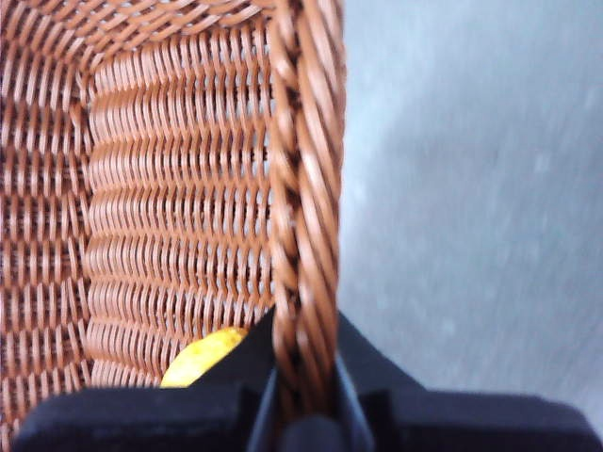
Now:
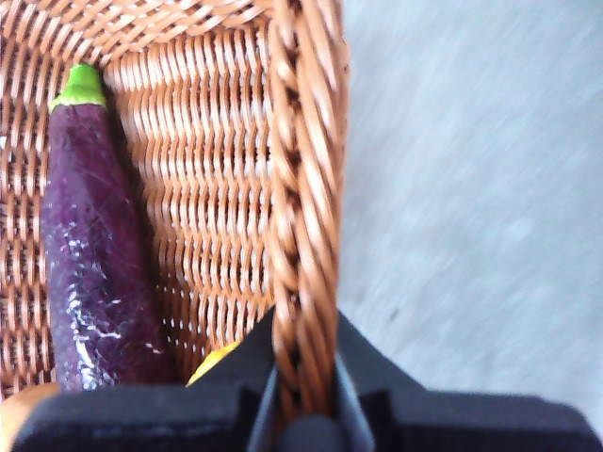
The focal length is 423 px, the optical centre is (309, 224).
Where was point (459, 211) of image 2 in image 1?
[412, 309]
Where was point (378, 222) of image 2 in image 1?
[357, 301]
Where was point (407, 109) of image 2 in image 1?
[393, 230]
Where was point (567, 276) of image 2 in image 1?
[468, 367]
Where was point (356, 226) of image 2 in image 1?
[342, 300]
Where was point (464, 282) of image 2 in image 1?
[407, 356]
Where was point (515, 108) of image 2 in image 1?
[459, 253]
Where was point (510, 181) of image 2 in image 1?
[447, 298]
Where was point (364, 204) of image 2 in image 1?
[350, 286]
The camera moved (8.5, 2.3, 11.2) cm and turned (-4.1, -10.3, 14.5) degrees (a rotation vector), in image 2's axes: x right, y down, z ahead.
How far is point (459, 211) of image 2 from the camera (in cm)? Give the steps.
Match in image 1: (412, 309)
Lens distortion: small
Without the rotation = (412, 309) rotated by (4.1, 10.3, -14.5) degrees = (511, 243)
Parallax in x = 511 − 459 = 52 px
Pixels from centre = 511 − 309 = 202 px
Depth = (focal length × move right − pixels from centre × move ahead) ÷ parallax = (423 × 8.5 − 202 × 11.2) ÷ 52 = (3595.5 − 2262.4) ÷ 52 = 1333.1 ÷ 52 = 25.6 cm
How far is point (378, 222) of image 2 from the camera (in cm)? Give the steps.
Match in image 1: (357, 301)
Lens distortion: small
Without the rotation = (357, 301) rotated by (4.1, 10.3, -14.5) degrees = (450, 248)
Parallax in x = 450 − 378 = 72 px
Pixels from centre = 450 − 309 = 141 px
Depth = (focal length × move right − pixels from centre × move ahead) ÷ parallax = (423 × 8.5 − 141 × 11.2) ÷ 72 = (3595.5 − 1579.2) ÷ 72 = 2016.3 ÷ 72 = 28.0 cm
